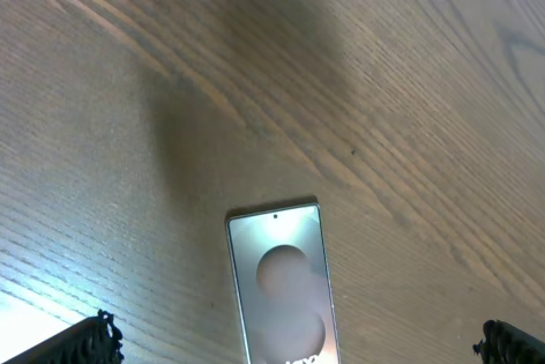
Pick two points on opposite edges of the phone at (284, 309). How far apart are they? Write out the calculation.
True size ≈ 7.7 cm
Edges: (240, 316), (331, 302)
Size in pixels = √((331 - 240)² + (316 - 302)²) = 92 px
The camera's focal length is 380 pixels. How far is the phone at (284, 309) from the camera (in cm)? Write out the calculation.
Depth = focal length × true size / size in pixels = 380 × 7.7 / 92 = 31.8 cm
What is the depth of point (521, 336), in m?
0.081
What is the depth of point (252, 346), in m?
0.295
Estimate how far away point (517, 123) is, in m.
0.425
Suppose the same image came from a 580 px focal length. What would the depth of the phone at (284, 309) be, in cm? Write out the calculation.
Depth = focal length × true size / size in pixels = 580 × 7.7 / 92 = 48.5 cm
